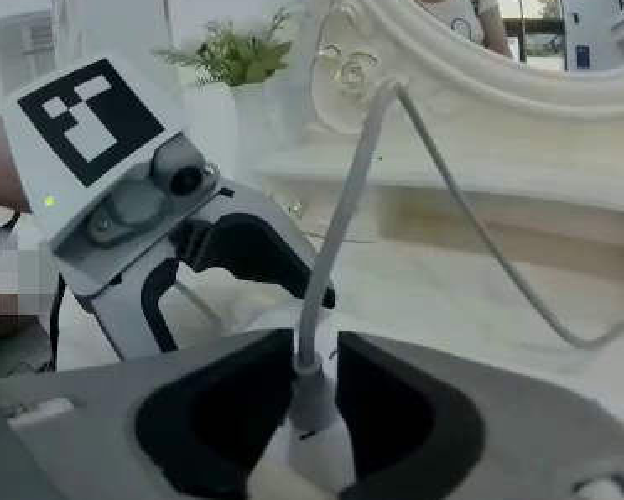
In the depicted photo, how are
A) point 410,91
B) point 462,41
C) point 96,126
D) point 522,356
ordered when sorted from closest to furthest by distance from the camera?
point 96,126 < point 522,356 < point 462,41 < point 410,91

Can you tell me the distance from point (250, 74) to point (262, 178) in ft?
0.547

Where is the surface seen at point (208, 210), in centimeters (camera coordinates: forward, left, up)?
(14.5, 6.2, 2.2)

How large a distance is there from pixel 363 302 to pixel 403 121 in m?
0.234

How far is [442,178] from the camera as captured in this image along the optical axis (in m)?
0.193

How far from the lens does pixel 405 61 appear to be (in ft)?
0.803

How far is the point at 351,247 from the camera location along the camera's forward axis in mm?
286

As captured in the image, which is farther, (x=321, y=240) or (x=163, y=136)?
(x=321, y=240)

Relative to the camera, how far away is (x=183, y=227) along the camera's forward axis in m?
0.142

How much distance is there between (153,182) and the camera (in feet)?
0.361

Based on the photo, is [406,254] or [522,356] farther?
[406,254]

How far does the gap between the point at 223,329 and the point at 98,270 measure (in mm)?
131

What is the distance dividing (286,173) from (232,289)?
0.143 meters

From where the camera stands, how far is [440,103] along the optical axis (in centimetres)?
25.1

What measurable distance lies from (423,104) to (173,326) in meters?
0.370

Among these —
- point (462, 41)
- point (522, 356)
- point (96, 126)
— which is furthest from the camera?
point (462, 41)

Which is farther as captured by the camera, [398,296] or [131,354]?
[398,296]

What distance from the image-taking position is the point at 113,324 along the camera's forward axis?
0.332ft

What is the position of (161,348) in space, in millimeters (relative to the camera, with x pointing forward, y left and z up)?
(113, 72, -50)

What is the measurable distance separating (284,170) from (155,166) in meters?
0.196

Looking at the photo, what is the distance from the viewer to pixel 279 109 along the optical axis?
0.393m

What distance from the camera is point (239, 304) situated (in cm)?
23.9

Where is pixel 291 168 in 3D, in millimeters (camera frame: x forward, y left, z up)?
(282, 25, 94)
